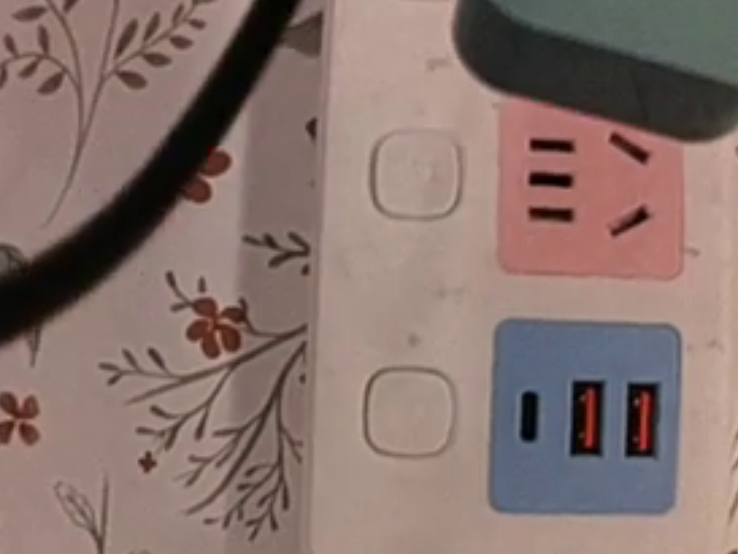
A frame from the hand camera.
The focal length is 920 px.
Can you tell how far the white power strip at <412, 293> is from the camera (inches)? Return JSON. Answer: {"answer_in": 6.3}
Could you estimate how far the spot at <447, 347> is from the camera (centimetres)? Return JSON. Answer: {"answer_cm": 15.9}
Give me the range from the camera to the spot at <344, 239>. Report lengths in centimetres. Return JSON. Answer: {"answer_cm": 16.2}
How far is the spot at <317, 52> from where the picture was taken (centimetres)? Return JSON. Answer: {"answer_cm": 19.7}
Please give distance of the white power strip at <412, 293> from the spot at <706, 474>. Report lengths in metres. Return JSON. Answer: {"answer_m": 0.062}
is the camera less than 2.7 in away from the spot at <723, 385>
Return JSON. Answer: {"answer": false}
